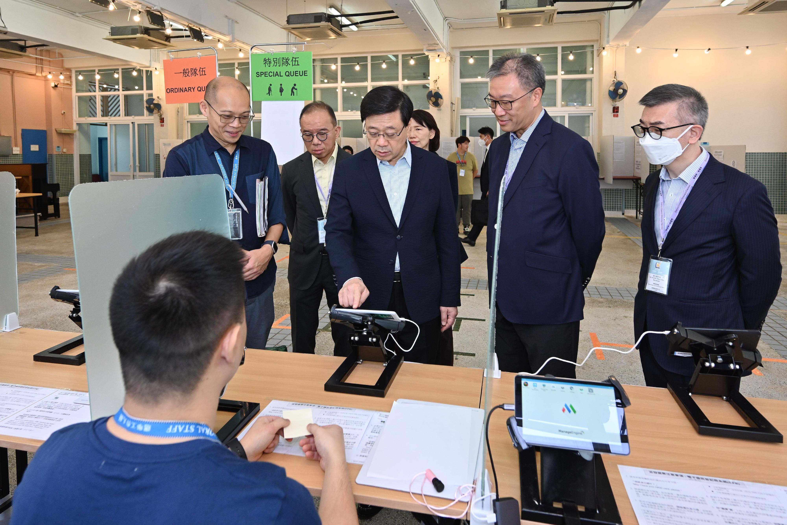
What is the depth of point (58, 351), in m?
1.80
